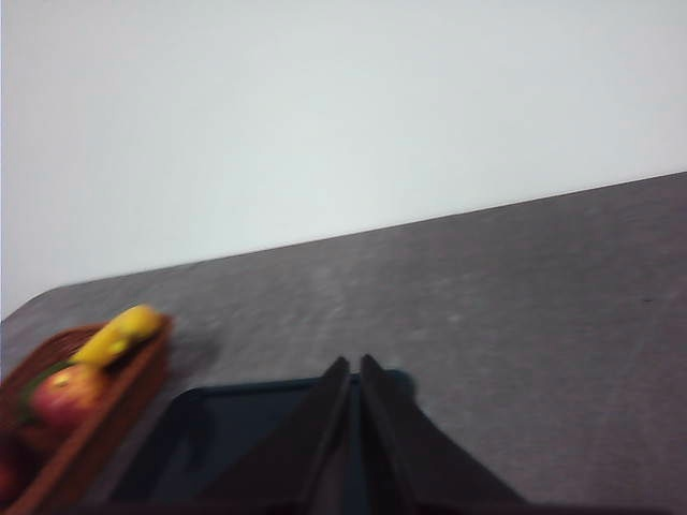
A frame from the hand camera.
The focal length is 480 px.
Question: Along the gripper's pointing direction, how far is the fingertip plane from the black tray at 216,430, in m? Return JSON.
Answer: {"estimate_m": 0.277}

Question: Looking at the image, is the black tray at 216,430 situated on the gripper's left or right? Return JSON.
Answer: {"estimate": "left"}

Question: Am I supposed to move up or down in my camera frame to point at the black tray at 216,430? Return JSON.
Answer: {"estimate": "down"}

